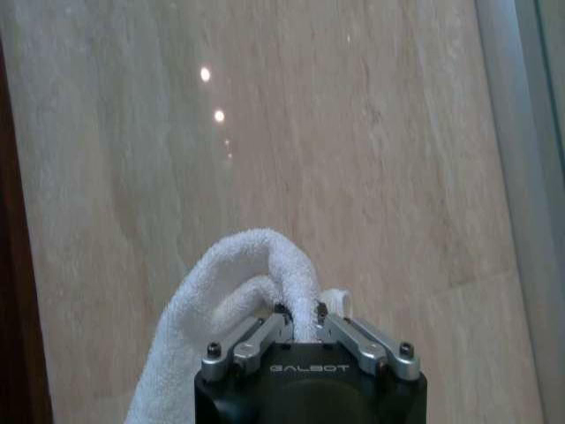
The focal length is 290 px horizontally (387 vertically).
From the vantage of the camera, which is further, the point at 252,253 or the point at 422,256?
the point at 422,256

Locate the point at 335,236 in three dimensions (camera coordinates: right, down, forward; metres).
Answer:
(0.054, 0.016, 0.302)

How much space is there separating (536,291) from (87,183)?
462 millimetres

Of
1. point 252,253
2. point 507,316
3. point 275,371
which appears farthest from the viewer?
point 507,316

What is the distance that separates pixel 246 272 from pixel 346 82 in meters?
0.201

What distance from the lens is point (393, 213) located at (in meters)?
0.310

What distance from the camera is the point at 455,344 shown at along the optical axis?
310 mm

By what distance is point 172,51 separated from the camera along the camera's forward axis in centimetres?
29.5

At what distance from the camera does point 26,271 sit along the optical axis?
26.7 cm

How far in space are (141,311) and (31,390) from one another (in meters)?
0.105

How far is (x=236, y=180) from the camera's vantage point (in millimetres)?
294

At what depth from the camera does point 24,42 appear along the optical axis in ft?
0.921

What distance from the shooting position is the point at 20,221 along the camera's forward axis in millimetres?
268

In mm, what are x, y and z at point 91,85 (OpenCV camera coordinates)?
(-193, -98, 285)

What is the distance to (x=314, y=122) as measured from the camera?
0.307 metres

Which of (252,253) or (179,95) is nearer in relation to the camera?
(252,253)

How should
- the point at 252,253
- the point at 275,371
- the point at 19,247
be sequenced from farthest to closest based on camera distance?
1. the point at 19,247
2. the point at 252,253
3. the point at 275,371

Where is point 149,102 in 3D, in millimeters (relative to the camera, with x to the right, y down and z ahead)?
(-136, -87, 290)

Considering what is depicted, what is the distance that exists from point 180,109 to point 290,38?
0.130 meters

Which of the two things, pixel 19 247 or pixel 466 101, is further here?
pixel 466 101

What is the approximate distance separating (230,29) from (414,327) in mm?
308

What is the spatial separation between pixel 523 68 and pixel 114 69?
0.422 meters

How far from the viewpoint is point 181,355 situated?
183 millimetres
